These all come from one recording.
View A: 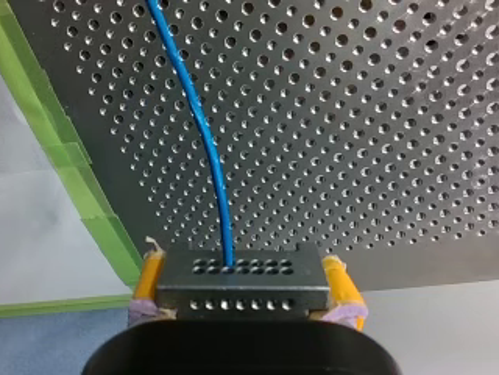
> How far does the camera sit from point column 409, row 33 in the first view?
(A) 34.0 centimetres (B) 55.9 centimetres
A
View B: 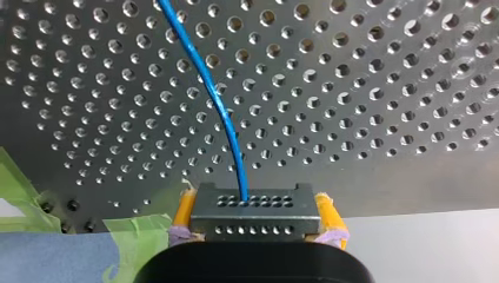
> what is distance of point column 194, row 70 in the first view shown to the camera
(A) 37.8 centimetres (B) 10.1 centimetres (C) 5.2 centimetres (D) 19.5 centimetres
A
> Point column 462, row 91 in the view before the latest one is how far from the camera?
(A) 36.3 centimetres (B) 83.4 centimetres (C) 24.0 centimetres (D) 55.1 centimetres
A
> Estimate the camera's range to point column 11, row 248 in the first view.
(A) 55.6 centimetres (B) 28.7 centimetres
A
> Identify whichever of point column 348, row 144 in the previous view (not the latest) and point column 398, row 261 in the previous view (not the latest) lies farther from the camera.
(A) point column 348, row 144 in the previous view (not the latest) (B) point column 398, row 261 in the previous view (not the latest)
B
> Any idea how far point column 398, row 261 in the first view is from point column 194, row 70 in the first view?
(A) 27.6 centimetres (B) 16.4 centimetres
A
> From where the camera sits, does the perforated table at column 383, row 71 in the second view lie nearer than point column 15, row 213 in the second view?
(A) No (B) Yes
B
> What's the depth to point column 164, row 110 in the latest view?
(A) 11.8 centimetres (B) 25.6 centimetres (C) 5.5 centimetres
B
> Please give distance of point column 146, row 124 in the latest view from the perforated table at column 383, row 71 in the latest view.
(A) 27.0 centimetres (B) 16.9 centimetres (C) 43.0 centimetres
B
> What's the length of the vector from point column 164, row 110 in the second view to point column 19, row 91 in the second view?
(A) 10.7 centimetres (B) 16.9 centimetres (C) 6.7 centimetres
A
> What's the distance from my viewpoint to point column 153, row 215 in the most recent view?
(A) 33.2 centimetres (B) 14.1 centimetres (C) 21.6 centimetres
A
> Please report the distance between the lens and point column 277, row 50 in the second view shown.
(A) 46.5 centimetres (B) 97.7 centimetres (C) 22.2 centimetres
C
